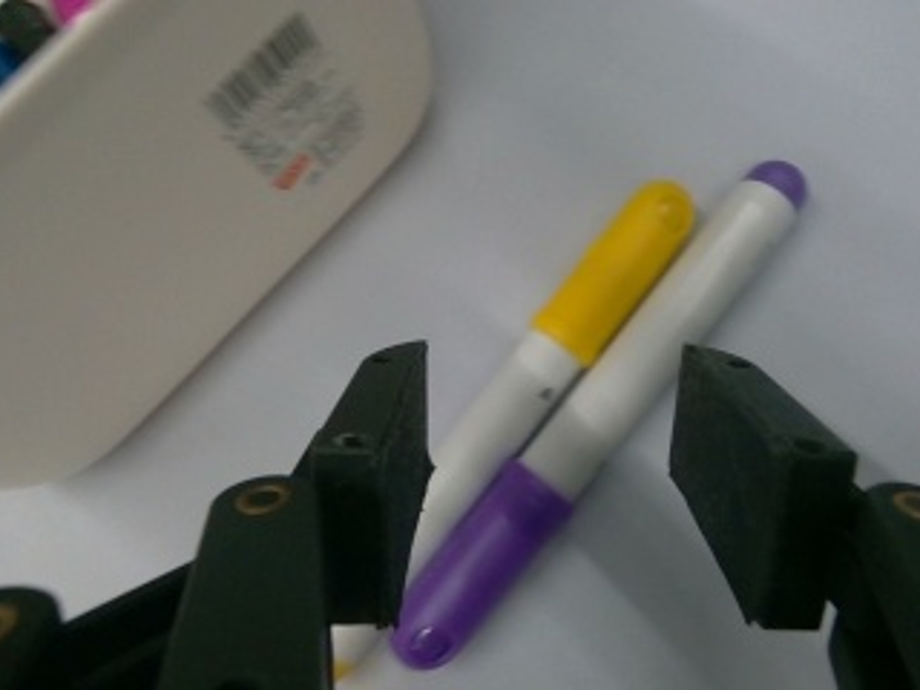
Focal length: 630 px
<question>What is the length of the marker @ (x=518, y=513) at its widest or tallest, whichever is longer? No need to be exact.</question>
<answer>134 mm</answer>
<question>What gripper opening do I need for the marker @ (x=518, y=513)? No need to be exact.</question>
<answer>14 mm</answer>
